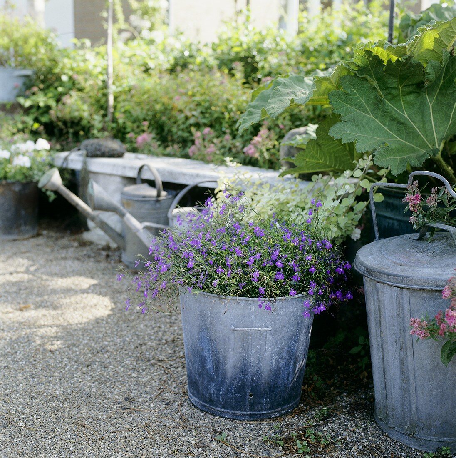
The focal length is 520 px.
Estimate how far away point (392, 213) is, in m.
2.459
